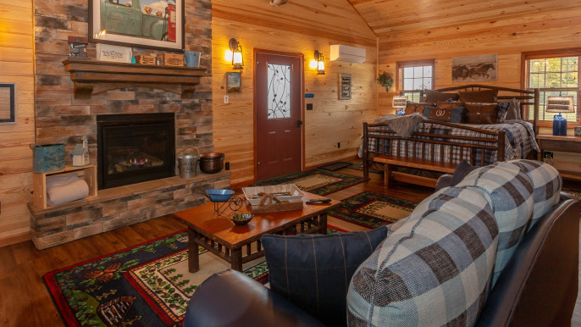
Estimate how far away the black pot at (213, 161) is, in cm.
432.4
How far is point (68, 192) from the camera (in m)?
3.205
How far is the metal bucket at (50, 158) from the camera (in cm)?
311.7
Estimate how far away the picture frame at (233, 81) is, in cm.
492.6
